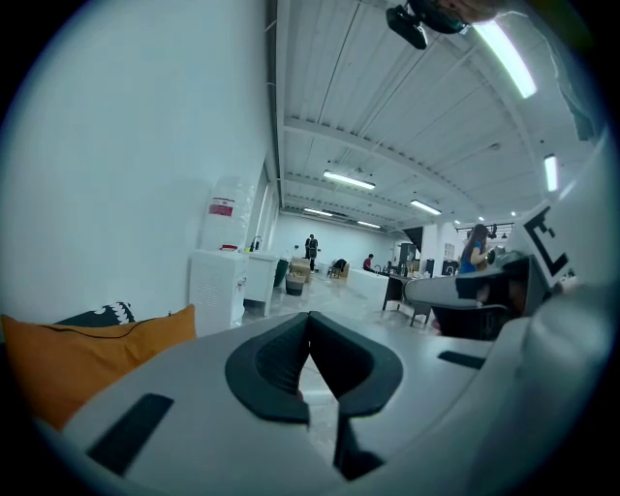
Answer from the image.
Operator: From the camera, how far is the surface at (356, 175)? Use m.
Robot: 2.813 m from the camera.
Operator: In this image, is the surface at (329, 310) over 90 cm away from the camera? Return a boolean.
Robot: True
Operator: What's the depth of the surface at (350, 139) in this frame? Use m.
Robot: It's about 1.758 m away.
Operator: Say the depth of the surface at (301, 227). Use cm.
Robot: Roughly 409.0 cm from the viewpoint.
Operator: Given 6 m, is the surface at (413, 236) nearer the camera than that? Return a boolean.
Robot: True
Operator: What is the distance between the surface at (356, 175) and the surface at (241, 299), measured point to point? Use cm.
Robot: Just about 301.6 cm.
